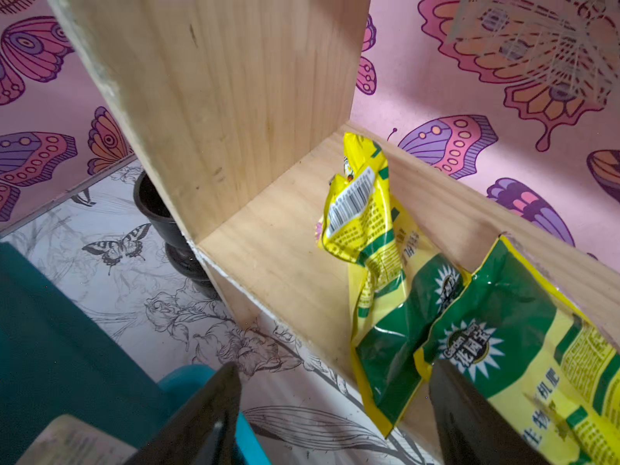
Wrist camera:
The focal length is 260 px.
**Question:** Q: lateral offset of the yellow fertilizer bag seen at column 521, row 343 from the end effector's fingertips.
**Answer:** Right: 102 millimetres.

**Question:** What's the camera depth reading for the yellow fertilizer bag seen at column 521, row 343?
**Answer:** Roughly 146 millimetres.

